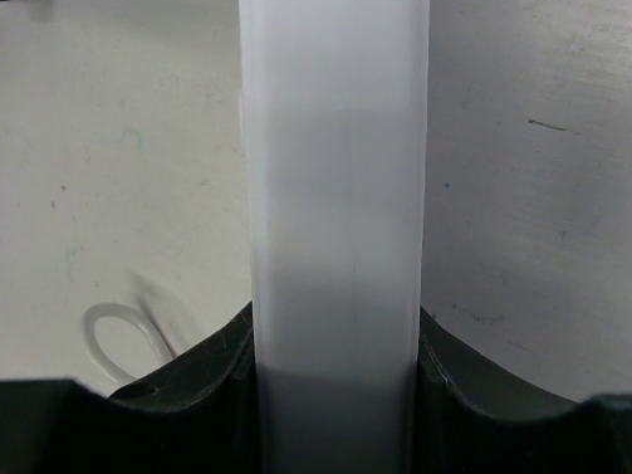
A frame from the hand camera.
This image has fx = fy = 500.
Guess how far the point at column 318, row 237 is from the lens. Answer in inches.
About 3.2 in from the camera.
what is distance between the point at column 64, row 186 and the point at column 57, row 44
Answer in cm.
About 6.8 cm apart.
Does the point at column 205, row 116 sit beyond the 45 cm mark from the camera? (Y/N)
N
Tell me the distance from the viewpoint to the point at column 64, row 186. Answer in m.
It's 0.258 m away.
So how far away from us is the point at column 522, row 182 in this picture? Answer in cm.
Somewhere near 13.3 cm.
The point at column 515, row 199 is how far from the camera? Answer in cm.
That's 13.5 cm.
